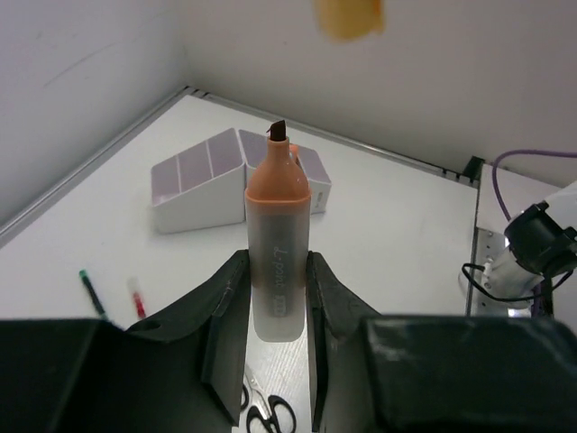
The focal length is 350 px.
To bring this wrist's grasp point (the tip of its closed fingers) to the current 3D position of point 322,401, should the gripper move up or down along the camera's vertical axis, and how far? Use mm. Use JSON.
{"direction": "down", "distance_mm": 20}

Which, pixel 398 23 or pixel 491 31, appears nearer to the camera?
pixel 491 31

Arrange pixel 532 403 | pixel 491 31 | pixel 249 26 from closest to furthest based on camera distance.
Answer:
pixel 532 403 → pixel 491 31 → pixel 249 26

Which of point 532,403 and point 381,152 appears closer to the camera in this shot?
point 532,403

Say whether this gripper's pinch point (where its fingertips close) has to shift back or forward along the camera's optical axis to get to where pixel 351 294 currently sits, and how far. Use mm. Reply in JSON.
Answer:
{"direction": "back", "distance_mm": 53}

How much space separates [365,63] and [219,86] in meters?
0.38

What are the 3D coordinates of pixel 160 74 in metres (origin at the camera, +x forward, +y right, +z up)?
(0.831, -0.309, 0.348)

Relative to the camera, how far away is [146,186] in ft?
2.12

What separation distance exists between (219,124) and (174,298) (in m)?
0.42

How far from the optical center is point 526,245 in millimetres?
456

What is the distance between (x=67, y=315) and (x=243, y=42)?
64.5 centimetres

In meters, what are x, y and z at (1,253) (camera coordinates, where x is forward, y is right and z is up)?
(0.534, -0.444, -0.049)

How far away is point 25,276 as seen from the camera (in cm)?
51.3

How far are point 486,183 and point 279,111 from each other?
50.2 cm

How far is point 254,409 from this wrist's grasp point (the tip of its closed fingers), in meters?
0.35

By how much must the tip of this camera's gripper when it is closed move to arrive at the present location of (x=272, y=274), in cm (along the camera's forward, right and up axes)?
(-1.3, -0.1, -0.4)

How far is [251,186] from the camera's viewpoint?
12.2 centimetres

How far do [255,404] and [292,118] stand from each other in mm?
663

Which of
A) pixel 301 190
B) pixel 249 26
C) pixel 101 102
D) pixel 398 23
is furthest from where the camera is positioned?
pixel 249 26

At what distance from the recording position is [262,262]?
5.28 inches

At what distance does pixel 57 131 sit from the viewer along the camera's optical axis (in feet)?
2.09

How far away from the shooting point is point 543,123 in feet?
2.17

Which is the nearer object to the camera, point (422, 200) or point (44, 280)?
point (44, 280)

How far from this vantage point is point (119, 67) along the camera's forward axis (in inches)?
28.20

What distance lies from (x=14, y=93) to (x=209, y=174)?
34.2 cm

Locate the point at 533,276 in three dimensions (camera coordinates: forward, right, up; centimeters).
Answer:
(49.2, 34.2, -7.9)

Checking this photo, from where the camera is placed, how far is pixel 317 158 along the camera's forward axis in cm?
63.2
